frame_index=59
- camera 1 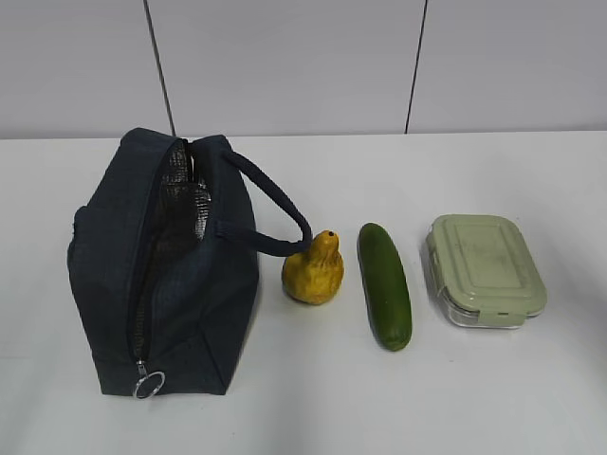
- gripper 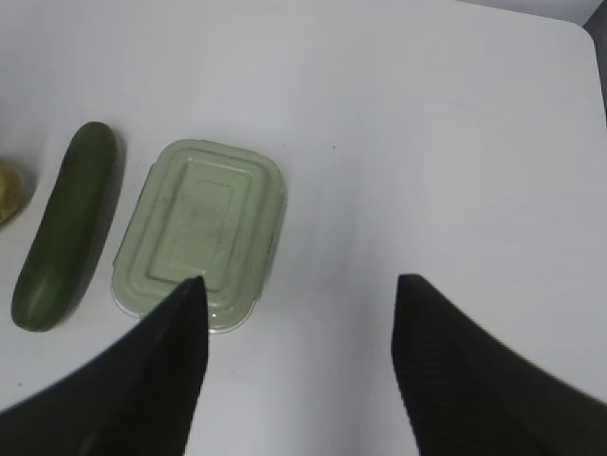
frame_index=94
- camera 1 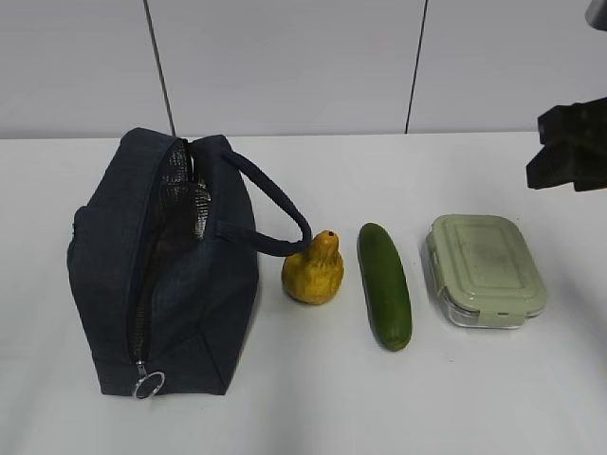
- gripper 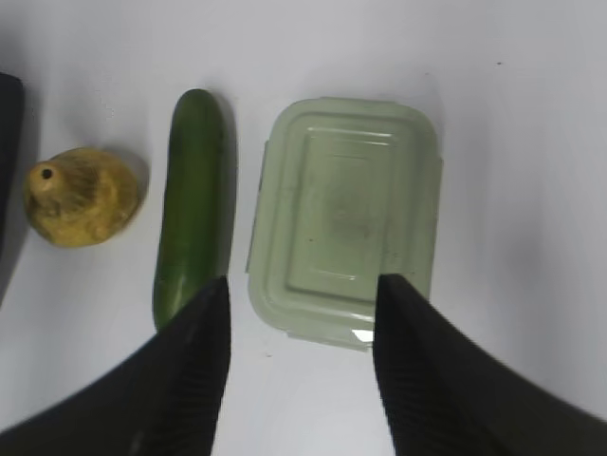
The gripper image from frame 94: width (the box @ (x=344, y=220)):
10.6 cm
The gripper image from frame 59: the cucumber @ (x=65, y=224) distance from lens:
35.3 cm
